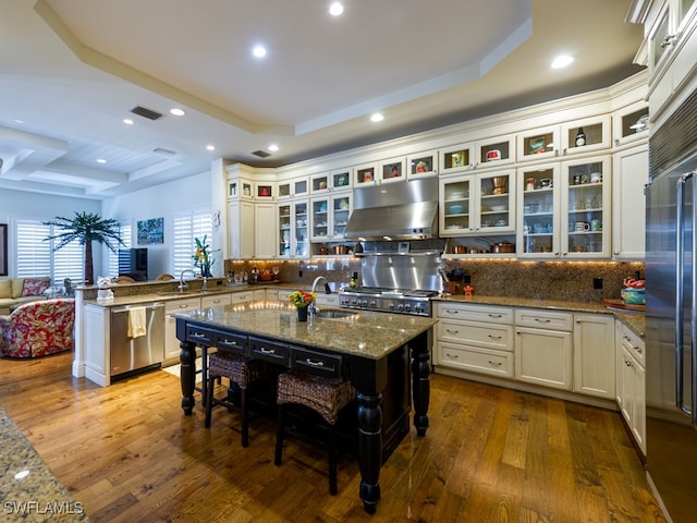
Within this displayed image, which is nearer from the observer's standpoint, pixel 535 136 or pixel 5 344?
pixel 535 136

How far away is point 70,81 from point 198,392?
324 cm

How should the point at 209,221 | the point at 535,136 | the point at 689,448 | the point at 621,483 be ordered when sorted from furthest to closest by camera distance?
1. the point at 209,221
2. the point at 535,136
3. the point at 621,483
4. the point at 689,448

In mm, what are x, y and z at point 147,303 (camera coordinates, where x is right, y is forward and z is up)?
(-2440, 3891, -509)

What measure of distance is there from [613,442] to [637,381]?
1.95 ft

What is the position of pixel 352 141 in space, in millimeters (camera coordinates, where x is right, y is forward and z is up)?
(56, 4719, 1772)

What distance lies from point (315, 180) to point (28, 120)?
12.0 feet

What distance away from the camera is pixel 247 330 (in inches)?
89.0

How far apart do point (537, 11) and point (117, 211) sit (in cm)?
997

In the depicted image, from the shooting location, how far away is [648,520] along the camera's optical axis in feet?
5.72

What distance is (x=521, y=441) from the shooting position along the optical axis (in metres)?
2.45

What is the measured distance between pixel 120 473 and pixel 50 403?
168 centimetres

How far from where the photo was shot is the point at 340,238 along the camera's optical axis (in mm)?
4879

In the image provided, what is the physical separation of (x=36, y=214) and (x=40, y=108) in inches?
234

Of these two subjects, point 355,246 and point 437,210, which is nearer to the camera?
point 437,210

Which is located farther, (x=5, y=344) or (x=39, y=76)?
(x=5, y=344)

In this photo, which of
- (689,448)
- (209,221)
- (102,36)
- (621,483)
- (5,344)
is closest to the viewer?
(689,448)

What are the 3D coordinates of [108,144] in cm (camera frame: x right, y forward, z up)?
(-373, 498, 182)

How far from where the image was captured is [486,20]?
2.49m

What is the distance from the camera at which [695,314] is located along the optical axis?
1379 millimetres

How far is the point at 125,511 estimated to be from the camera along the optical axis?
1805 millimetres

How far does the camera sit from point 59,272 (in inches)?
325

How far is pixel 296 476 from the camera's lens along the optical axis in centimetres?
209
